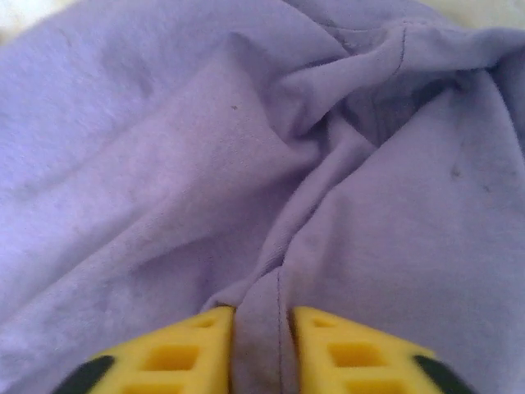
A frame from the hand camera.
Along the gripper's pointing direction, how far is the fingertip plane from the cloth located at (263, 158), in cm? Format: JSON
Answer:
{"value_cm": 4.0}
